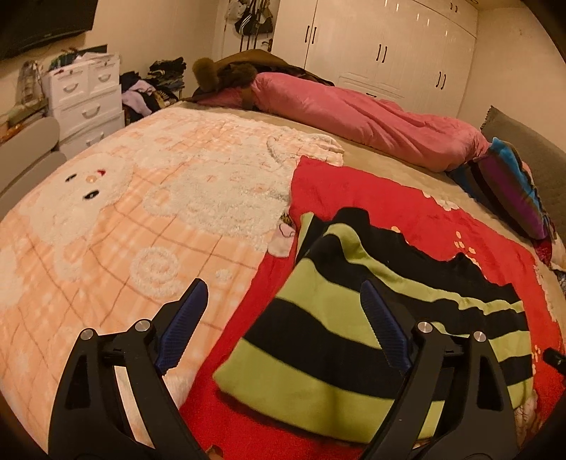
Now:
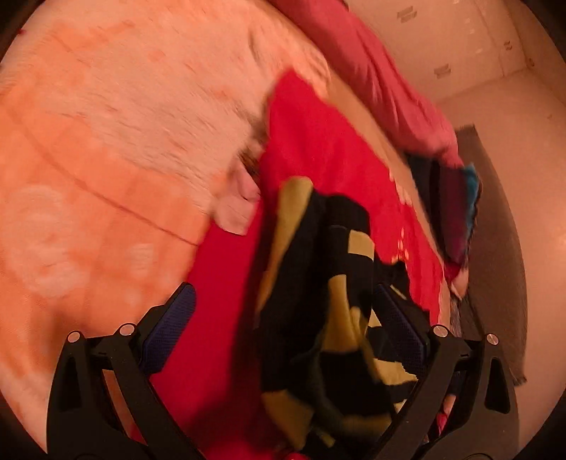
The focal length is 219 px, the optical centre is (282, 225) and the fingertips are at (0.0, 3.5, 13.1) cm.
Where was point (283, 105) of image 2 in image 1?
[298, 179]
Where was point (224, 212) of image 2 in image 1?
[274, 247]
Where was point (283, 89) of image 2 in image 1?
[297, 170]
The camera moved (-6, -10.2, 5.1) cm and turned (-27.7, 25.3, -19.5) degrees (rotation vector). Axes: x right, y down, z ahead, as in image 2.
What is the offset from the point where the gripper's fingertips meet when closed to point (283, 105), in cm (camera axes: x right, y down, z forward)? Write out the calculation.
In image 1: (298, 179)
Lens distortion: too large to triangulate
Depth: about 21.2 cm
Right of the camera: about 0.0 cm
Down from the camera: about -13.0 cm
From the fingertips = (right, down, depth) - fingertips = (0.0, -13.0, 21.2) - (0.0, 3.5, 13.1) = (0.0, -16.5, 8.1) cm
Between the fingers? no
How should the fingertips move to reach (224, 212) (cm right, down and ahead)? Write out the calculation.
In image 1: (274, 247)
Lens distortion: small
Corrected for the turn = (274, 247) rotated by (27.7, -25.3, 19.5) degrees = (175, 108)
Disparity in y = 108 - 212 = -104 px
Pixels from centre = 108 - 225 = -117 px
Depth = (focal length * move down - pixels from centre * move ahead) / disparity = (219 * (-10.2) - (-117) * 5.1) / (-104) = (-2233.8 - (-596.7)) / (-104) = -1637.1 / (-104) = 15.7 cm
Right of the camera = (x - centre x) * depth / focal length = (224 - 282) * 15.7 / 219 = -4.2 cm
Down from the camera = (y - centre y) * depth / focal length = (212 - 225) * 15.7 / 219 = -0.9 cm
From the fingertips = (right, down, depth) - fingertips = (-4.2, -0.9, 15.7) - (0.0, 3.5, 13.1) = (-4.2, -4.4, 2.6) cm
Between the fingers? no
